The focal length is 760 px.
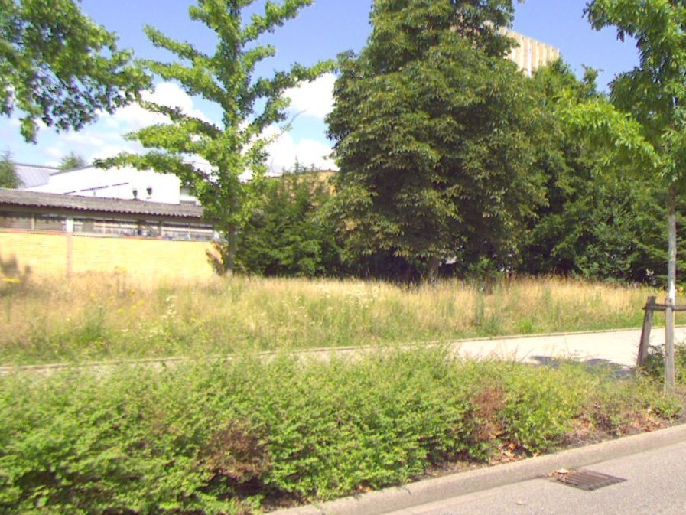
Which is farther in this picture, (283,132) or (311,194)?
(311,194)

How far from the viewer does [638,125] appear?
8414mm

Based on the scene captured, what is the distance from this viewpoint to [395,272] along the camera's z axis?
92.0ft

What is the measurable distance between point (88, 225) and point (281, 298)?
13.8m

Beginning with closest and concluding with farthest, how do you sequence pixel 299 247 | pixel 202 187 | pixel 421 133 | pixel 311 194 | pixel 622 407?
pixel 622 407 → pixel 202 187 → pixel 421 133 → pixel 299 247 → pixel 311 194

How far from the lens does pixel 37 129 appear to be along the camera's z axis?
1377 cm

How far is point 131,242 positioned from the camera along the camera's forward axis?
86.2 ft

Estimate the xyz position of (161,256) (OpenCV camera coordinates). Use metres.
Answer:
(-6.21, -0.02, 27.00)

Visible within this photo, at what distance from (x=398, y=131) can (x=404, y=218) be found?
9.54 feet

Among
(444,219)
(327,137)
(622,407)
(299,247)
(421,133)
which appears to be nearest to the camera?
(622,407)

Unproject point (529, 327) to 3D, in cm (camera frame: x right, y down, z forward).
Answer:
(394, 142, 1564)

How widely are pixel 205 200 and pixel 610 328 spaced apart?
371 inches

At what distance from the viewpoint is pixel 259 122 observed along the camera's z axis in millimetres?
17105

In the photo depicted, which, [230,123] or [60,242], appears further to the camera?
[60,242]

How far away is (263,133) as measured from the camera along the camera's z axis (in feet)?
57.4

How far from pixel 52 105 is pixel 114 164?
5.95 feet

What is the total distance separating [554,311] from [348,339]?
19.8ft

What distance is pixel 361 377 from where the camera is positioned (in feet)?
19.6

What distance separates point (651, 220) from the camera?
96.0 feet

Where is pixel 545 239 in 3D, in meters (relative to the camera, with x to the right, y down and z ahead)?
(8.28, -0.71, 30.35)

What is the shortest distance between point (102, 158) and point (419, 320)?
7.20 meters

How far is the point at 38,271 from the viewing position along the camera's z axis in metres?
24.4

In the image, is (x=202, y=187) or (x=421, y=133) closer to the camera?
(x=202, y=187)
